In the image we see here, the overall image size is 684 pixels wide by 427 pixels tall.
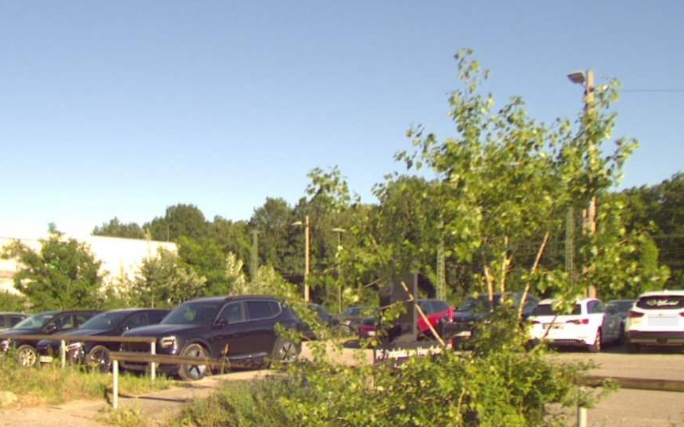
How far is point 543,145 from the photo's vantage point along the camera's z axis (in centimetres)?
769

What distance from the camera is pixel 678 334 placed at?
20.8 m

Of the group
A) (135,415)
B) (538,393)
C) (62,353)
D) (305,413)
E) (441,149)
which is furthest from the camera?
(62,353)

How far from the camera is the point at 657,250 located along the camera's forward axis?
721 cm

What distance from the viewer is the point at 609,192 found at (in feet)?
26.7

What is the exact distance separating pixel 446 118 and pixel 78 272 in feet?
97.7

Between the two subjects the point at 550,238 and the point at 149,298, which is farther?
the point at 149,298

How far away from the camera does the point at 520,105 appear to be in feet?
28.2

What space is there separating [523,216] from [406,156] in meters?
1.19

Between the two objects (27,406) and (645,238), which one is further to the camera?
(27,406)

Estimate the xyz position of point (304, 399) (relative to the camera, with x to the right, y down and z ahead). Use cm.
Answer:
(-47, 227, 985)

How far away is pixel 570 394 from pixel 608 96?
2.90 metres

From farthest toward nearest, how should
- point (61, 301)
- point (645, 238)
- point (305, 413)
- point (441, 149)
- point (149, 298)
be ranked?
point (149, 298) > point (61, 301) > point (305, 413) > point (441, 149) > point (645, 238)

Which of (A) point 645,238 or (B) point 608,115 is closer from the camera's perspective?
(A) point 645,238

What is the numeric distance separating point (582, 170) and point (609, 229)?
1715mm

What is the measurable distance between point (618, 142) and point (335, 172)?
100 inches

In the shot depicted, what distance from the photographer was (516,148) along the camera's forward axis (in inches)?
309

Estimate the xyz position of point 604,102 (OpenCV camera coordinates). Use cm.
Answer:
(249, -102, 852)

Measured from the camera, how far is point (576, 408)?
7334mm

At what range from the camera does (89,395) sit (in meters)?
12.7

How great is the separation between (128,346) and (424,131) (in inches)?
334

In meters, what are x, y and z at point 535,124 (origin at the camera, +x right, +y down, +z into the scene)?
(1.84, -0.82, 8.42)

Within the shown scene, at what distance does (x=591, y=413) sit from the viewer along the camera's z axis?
301 inches
